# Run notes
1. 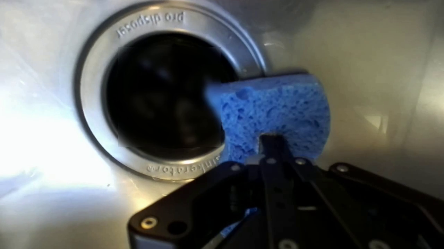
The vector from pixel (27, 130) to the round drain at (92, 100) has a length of 45 millimetres.
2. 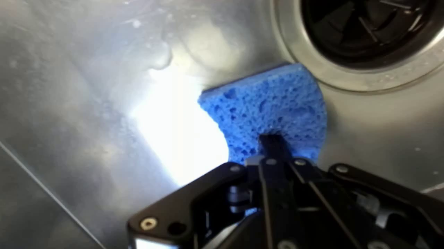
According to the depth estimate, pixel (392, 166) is 179 millimetres from the camera.
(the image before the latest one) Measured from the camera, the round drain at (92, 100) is 157 millimetres away.
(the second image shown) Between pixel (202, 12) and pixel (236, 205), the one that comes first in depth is pixel (236, 205).
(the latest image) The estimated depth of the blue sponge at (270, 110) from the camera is 156 millimetres.
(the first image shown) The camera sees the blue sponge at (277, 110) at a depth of 153 millimetres.
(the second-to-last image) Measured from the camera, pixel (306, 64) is 160 millimetres away.
